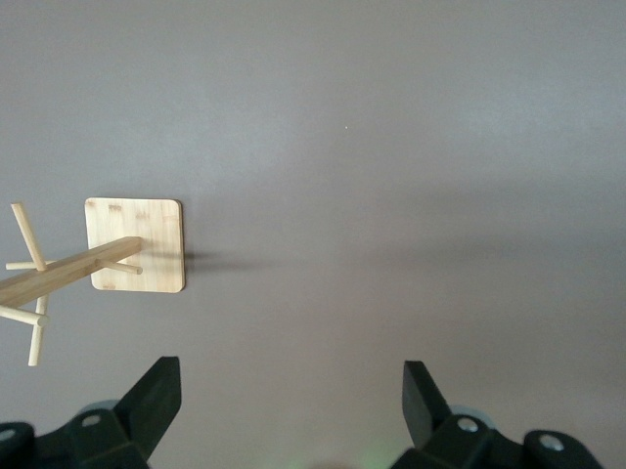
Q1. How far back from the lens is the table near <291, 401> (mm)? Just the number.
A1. 704

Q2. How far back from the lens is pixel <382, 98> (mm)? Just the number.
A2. 594

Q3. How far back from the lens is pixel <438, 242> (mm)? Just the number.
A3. 635

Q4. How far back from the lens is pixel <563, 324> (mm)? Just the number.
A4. 652

